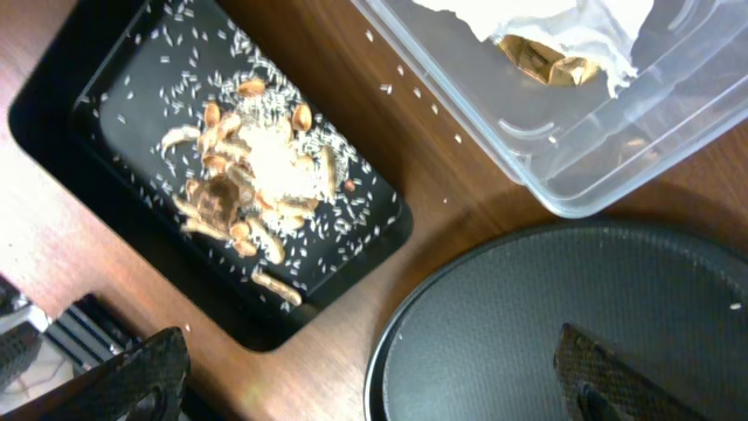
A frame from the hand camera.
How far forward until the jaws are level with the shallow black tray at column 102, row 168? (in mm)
235
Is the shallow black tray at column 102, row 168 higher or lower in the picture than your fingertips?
higher
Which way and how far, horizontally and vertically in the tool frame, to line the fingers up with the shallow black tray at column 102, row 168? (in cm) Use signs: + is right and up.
-23.5, -3.7
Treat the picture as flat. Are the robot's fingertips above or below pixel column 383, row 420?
above
